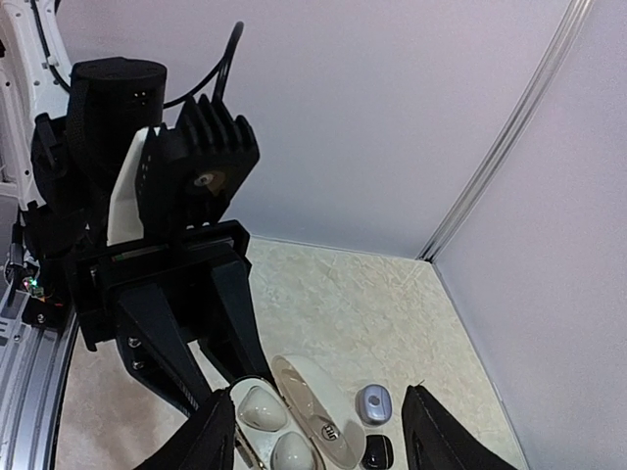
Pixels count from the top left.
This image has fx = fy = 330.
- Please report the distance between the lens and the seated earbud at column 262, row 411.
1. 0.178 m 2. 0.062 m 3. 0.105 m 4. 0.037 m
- 3
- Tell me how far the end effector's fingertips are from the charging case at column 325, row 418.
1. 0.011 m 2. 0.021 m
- 2
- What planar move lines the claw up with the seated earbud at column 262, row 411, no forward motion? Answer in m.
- 0.020 m left, 0.014 m down.
